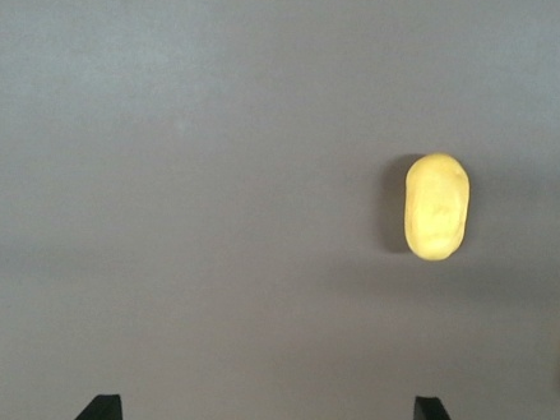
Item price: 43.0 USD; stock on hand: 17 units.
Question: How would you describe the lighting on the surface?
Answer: Soft and uneven, with faint shadows.

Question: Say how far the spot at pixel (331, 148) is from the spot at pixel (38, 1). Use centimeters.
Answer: 28.7

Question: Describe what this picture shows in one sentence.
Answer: A smooth, oblong yellow object that looks like a potato lies on a plain grey surface, with two dark gripper tips showing at the bottom edge.

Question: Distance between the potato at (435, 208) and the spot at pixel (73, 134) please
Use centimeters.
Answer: 33.4

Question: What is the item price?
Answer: The item price is 43.0 USD.

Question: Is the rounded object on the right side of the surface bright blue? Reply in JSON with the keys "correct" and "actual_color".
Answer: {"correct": false, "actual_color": "yellow"}

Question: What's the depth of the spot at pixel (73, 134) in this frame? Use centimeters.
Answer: 47.0

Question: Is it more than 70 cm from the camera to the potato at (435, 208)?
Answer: no

